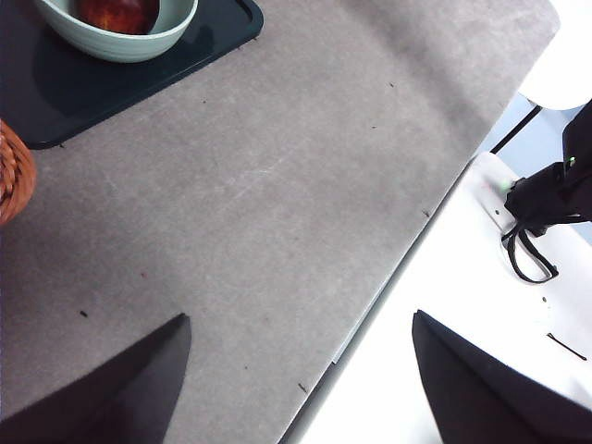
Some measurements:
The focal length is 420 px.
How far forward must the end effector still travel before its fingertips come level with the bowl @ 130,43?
21.8 centimetres
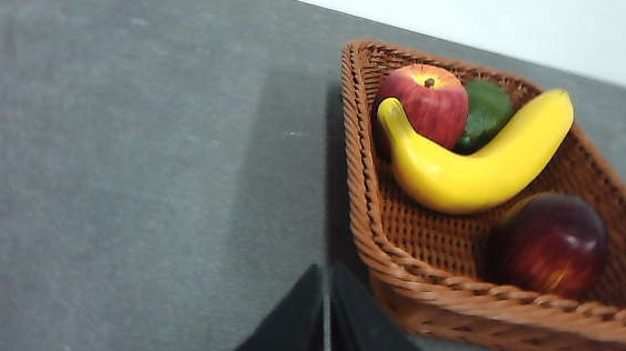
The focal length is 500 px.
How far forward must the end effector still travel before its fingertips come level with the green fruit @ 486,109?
28.1 centimetres
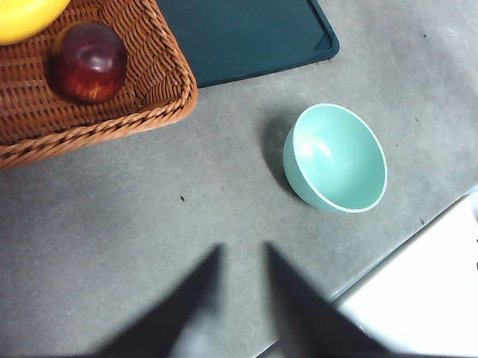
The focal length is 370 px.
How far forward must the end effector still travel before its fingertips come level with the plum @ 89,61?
18.0 centimetres
